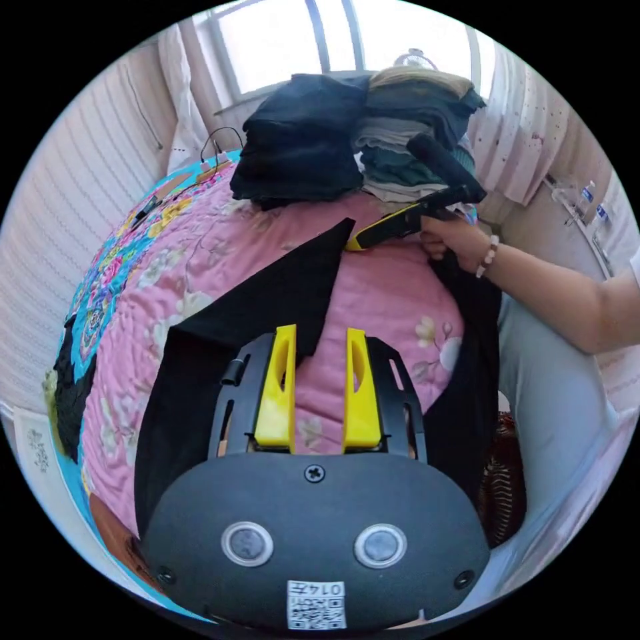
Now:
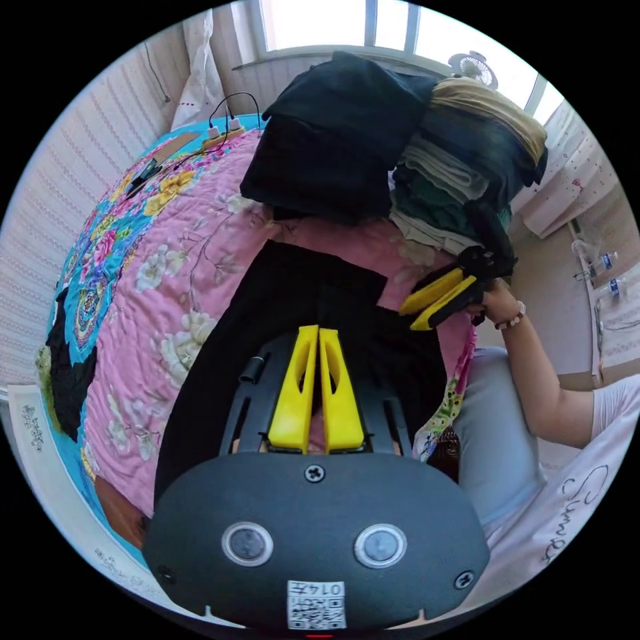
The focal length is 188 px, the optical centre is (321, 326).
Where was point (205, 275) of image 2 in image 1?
[199, 260]
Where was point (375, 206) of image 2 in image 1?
[348, 177]
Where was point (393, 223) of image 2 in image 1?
[369, 193]
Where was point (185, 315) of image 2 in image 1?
[179, 300]
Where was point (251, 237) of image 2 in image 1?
[242, 225]
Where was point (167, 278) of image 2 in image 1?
[166, 272]
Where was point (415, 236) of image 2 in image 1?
[391, 197]
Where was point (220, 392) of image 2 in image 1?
[206, 360]
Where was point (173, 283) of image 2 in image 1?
[171, 273]
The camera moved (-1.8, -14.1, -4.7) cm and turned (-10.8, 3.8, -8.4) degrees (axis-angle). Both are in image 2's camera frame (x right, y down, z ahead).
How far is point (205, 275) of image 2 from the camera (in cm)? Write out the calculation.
Same point in image 1: (199, 260)
Lens distortion: too large to triangulate
Depth by eye ≈ 34.9 cm
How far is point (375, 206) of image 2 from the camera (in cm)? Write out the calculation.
Same point in image 1: (348, 177)
Lens distortion: too large to triangulate
Depth by eye ≈ 32.2 cm
